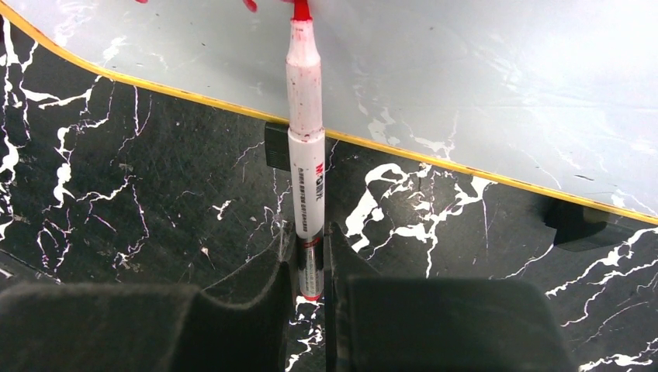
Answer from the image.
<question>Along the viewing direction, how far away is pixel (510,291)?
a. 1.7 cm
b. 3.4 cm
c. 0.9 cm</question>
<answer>b. 3.4 cm</answer>
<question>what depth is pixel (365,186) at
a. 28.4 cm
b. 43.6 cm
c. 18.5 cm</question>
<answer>c. 18.5 cm</answer>
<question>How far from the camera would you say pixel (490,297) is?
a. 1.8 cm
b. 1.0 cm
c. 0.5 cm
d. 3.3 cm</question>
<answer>d. 3.3 cm</answer>
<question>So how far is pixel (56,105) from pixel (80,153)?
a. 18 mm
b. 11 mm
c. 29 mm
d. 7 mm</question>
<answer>c. 29 mm</answer>
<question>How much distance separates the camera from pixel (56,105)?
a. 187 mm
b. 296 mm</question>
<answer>a. 187 mm</answer>
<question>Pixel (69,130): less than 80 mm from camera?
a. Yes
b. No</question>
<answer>b. No</answer>
